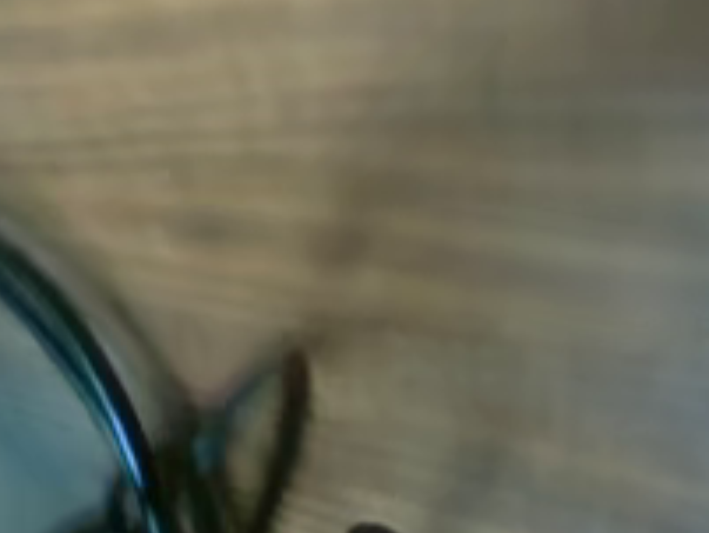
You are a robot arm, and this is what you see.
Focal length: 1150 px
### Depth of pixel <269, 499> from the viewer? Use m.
0.196 m

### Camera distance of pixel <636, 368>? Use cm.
13.7 cm

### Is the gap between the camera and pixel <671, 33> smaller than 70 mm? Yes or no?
no

